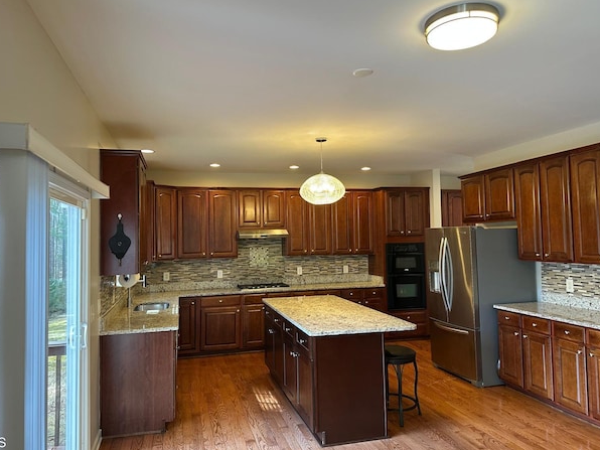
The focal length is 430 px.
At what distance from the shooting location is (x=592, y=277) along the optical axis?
4112mm

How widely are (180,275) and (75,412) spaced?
11.7 ft

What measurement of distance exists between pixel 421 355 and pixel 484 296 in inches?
62.4

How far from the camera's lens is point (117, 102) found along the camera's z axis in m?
3.15

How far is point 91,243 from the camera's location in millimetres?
3068

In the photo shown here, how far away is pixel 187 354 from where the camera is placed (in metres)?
5.82

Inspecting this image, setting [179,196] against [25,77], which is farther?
[179,196]

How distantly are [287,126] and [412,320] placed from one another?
157 inches

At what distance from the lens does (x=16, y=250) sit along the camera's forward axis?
1.59 metres

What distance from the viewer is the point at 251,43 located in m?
2.24

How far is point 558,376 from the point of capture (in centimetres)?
382

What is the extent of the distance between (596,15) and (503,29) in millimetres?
390

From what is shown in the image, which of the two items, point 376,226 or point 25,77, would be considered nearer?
point 25,77

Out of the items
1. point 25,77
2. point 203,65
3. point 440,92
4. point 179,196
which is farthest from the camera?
point 179,196

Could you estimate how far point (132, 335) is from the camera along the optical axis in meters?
3.47

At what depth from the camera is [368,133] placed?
4.22 metres

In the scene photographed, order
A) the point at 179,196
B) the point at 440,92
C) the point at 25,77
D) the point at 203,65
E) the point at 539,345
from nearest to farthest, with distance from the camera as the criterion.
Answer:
the point at 25,77 < the point at 203,65 < the point at 440,92 < the point at 539,345 < the point at 179,196

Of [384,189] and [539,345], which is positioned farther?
[384,189]

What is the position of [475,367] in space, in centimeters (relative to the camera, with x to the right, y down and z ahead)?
(181, 148, 454)

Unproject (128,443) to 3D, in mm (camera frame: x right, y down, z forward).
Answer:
(-1319, 1677, 3321)

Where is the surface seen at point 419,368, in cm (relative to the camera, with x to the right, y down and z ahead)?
(141, 170, 519)

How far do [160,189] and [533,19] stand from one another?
190 inches

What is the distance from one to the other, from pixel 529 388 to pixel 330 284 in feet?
10.1
